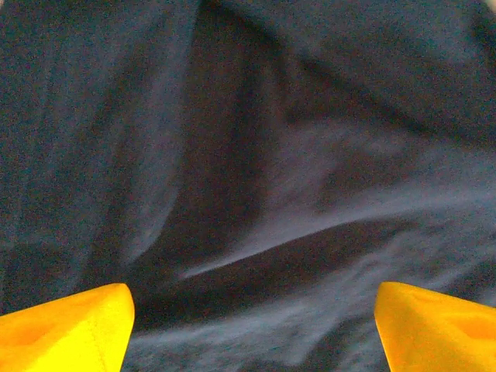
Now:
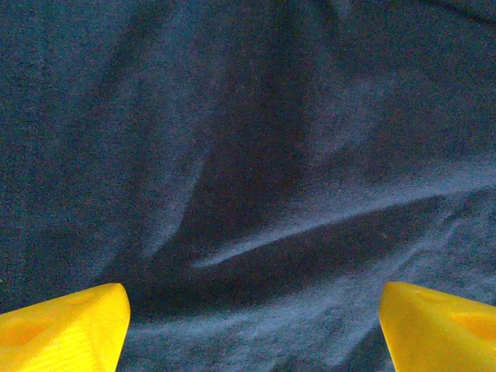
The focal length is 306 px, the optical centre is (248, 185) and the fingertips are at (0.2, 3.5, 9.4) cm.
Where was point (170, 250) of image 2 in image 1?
[148, 270]
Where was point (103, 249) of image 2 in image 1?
[83, 268]
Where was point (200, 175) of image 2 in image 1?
[174, 206]
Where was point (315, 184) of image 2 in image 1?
[275, 210]
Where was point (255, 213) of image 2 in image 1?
[224, 236]
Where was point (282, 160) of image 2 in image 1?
[246, 190]
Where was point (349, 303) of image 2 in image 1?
[307, 310]
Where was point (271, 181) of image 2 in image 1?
[237, 208]
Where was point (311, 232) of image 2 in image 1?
[272, 251]
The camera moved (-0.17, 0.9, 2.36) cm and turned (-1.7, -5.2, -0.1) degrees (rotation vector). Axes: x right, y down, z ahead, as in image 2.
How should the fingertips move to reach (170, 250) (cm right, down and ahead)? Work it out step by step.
Match in image 1: (148, 270)
Lens distortion: small
Without the rotation = (148, 270) rotated by (1.7, 5.2, 0.1) degrees = (178, 258)
Shift in x = 178 - 170 = 8 px, too small to triangulate
Depth ≈ 13.0 cm
Right of the camera = (x - centre x) · depth / focal length = (170 - 248) · 13.0 / 306 = -3.3 cm
Down from the camera = (y - centre y) · depth / focal length = (250 - 185) · 13.0 / 306 = 2.8 cm
Offset = (right, down, depth) - fingertips = (-3.3, 2.8, 13.0) - (0.2, 3.5, 9.4) = (-3.5, -0.7, 3.6) cm
Would the fingertips close on that exact spot? no
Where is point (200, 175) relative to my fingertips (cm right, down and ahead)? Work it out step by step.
Match in image 1: (174, 206)
Lens distortion: small
Without the rotation = (174, 206) rotated by (1.7, 5.2, 0.1) degrees = (203, 196)
Shift in y = 196 - 175 = 21 px
Pixels from centre = 196 - 185 = 11 px
Depth = (focal length · move down - pixels from centre · move ahead) / shift = (306 · 0.9 - 11 · 2.36) / 21 = (275.4 - 25.96) / 21 = 249.44 / 21 = 11.9 cm
Right of the camera = (x - centre x) · depth / focal length = (200 - 248) · 11.9 / 306 = -1.9 cm
Down from the camera = (y - centre y) · depth / focal length = (175 - 185) · 11.9 / 306 = -0.4 cm
Offset = (right, down, depth) - fingertips = (-1.9, -0.4, 11.9) - (0.2, 3.5, 9.4) = (-2.1, -3.9, 2.5) cm
Would the fingertips close on that exact spot? no
